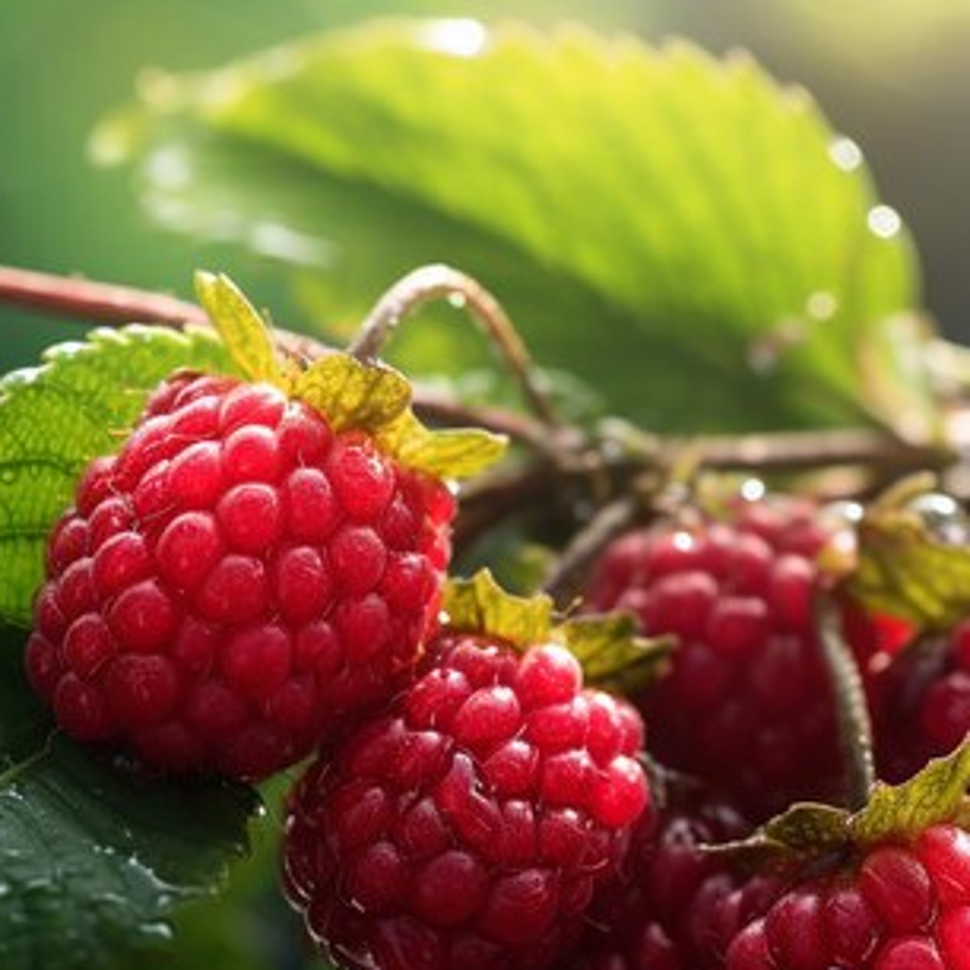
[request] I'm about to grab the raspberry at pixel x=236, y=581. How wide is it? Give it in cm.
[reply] Maybe 2.0 cm.
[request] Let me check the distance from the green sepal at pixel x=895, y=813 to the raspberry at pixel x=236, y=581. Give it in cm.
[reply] About 3.3 cm apart.
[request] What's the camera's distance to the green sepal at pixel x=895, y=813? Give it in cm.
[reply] Estimated at 14.7 cm.
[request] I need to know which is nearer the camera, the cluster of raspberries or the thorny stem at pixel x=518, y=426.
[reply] I'd say the cluster of raspberries.
